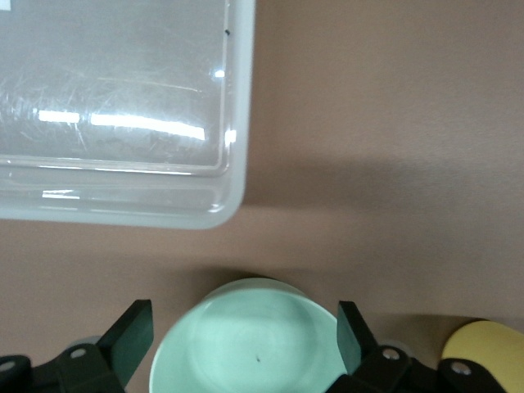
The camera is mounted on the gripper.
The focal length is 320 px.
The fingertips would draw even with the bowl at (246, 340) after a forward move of 5 centimetres.
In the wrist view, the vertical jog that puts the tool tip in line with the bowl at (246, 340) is 4 centimetres down.
